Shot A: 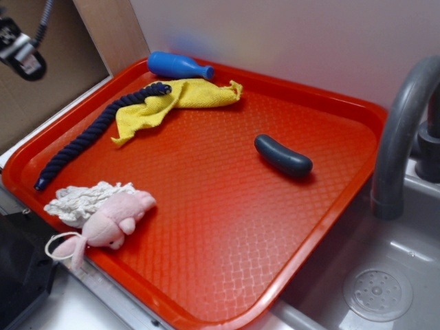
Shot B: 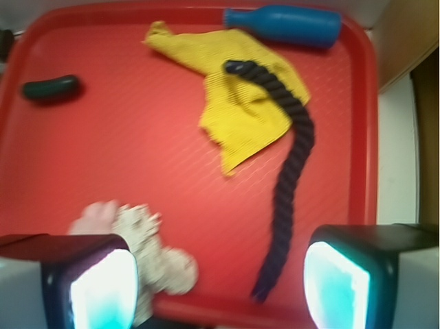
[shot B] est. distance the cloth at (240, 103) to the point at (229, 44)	0.065 m
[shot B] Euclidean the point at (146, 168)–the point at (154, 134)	0.037 m
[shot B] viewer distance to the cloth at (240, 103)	0.225 m
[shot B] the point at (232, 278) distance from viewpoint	0.208 m
